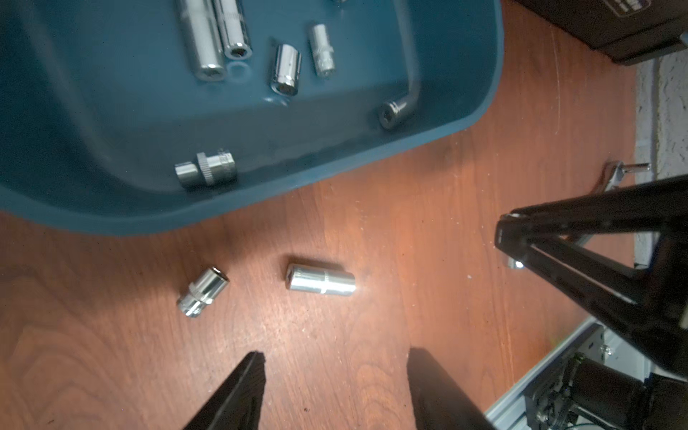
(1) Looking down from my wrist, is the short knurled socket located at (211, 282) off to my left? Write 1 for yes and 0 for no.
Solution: 1
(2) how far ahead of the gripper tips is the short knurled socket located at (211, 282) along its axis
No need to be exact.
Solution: Roughly 4 centimeters.
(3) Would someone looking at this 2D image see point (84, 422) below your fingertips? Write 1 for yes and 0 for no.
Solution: 1.
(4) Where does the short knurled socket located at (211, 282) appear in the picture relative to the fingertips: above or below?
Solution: Above.
